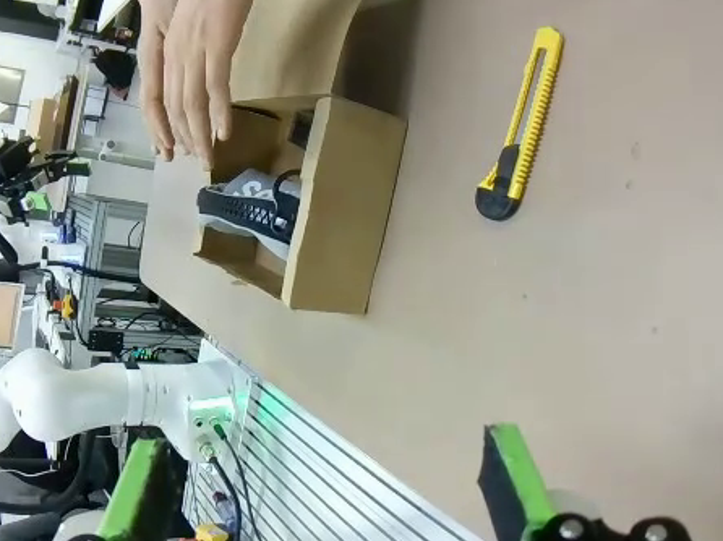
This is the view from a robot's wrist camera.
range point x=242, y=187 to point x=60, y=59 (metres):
5.594
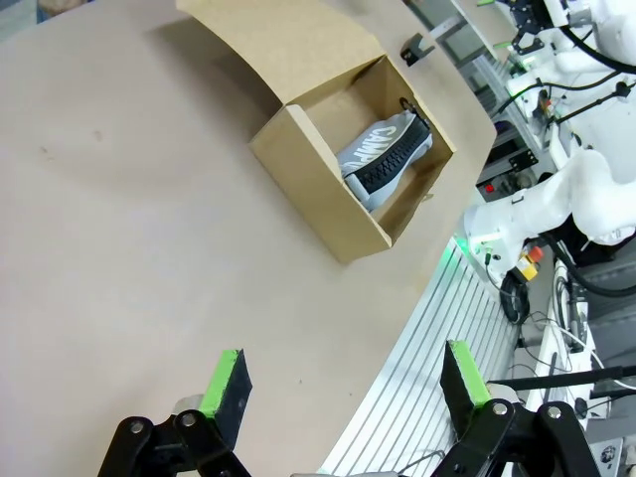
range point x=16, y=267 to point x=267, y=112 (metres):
0.333
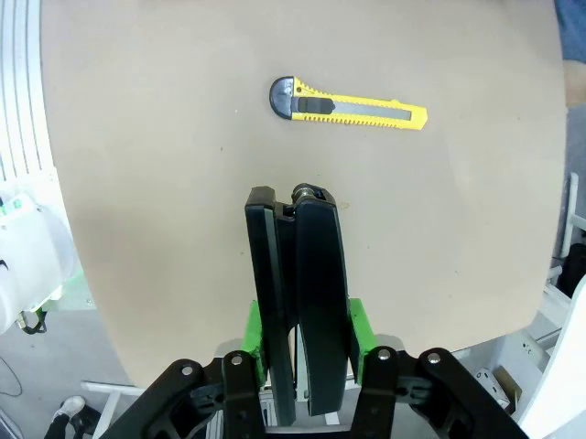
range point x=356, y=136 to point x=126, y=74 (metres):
0.222
